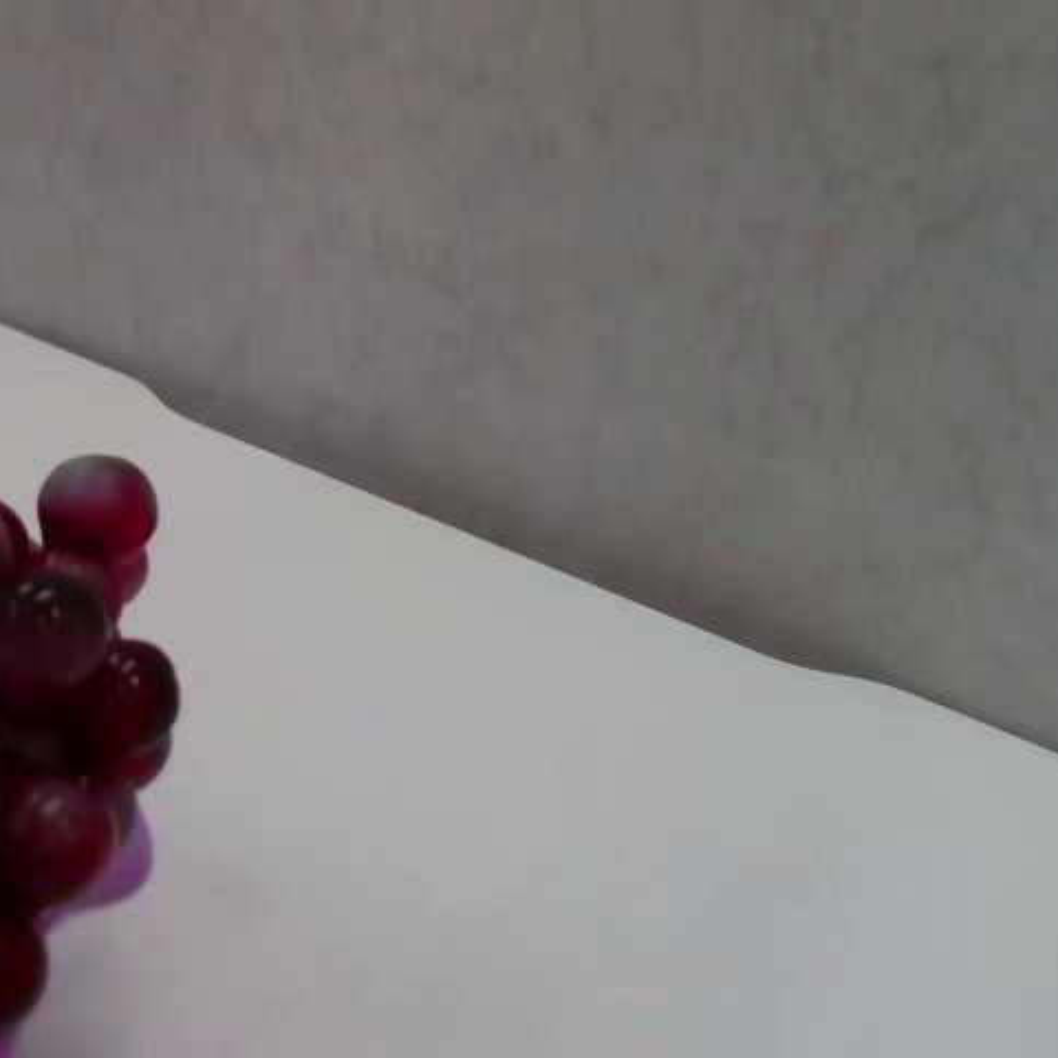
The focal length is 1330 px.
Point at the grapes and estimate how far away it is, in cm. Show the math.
Location: (51, 664)
Edge pixels: (24, 574), (61, 692)
Span in the image = sqrt((61 - 24)^2 + (692 - 574)^2) = 124 px
True span: about 1.9 cm
Depth = focal length * true span / span in the image = 1330 * 1.9 / 124 = 20.4 cm
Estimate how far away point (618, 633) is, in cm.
54.7
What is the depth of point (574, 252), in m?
0.584
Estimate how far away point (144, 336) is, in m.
0.685
